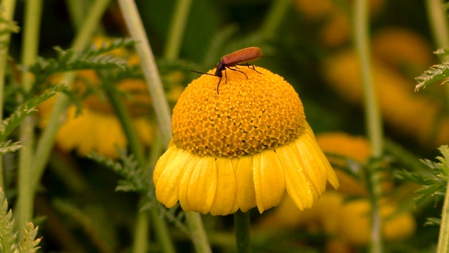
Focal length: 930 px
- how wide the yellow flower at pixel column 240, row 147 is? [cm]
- About 1.8 cm
